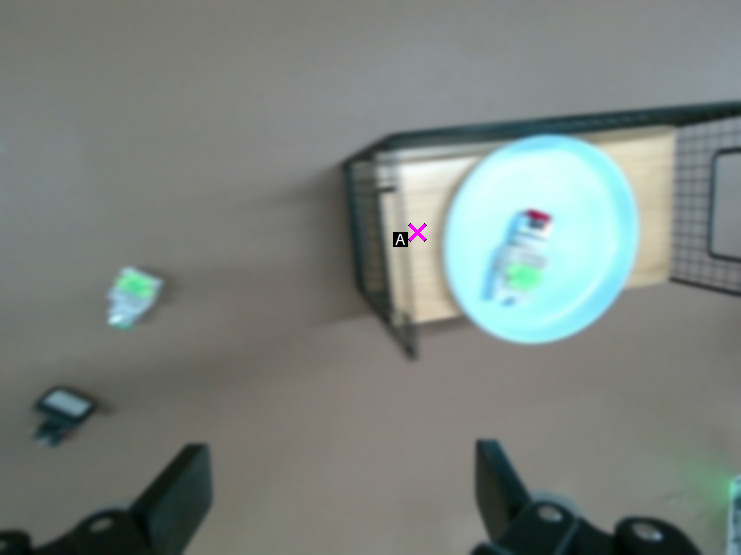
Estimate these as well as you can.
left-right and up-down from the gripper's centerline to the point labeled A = 2 in right, 3 in up
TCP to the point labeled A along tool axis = 9 in
